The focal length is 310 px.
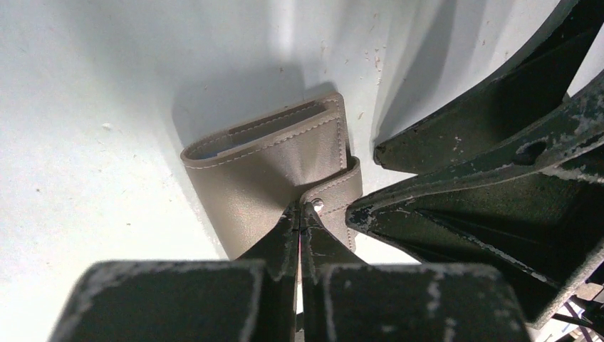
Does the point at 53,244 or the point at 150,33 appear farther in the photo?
the point at 53,244

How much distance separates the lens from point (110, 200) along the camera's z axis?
0.13 meters

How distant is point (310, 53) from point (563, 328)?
2.057ft

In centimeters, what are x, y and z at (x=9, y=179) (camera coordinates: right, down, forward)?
(-10.8, 0.3, 11.2)

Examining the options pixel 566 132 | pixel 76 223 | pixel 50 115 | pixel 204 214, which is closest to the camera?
pixel 566 132

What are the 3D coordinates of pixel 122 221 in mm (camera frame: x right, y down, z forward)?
(-82, 23, 138)

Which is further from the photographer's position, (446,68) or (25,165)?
(446,68)

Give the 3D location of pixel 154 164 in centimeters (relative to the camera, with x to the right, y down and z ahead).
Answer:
(-6.4, -0.3, 13.1)

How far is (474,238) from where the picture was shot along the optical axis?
113 millimetres

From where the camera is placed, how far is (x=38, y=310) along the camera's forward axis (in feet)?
0.47

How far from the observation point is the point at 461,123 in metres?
0.15

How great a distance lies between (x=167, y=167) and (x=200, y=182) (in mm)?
17

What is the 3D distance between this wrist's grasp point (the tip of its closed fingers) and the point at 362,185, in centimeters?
5.8

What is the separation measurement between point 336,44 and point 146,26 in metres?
0.08

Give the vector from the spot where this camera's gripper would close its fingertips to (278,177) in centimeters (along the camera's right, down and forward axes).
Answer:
(-1.0, -1.6, -1.0)

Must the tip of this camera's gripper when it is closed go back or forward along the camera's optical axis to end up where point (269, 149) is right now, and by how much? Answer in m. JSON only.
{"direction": "back", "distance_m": 0.019}

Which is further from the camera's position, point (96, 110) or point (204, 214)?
point (204, 214)

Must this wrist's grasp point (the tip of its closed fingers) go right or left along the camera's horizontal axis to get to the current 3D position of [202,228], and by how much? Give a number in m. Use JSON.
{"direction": "left", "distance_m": 0.051}

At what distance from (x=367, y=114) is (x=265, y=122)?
5.8cm

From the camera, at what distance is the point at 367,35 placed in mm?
142

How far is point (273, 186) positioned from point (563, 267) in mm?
109

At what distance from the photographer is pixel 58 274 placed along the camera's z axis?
0.14 meters

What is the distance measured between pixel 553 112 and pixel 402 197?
0.178 ft

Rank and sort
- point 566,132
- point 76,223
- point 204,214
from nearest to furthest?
1. point 566,132
2. point 76,223
3. point 204,214

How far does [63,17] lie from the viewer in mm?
96

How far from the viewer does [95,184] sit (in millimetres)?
125

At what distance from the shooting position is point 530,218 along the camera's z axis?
102 mm
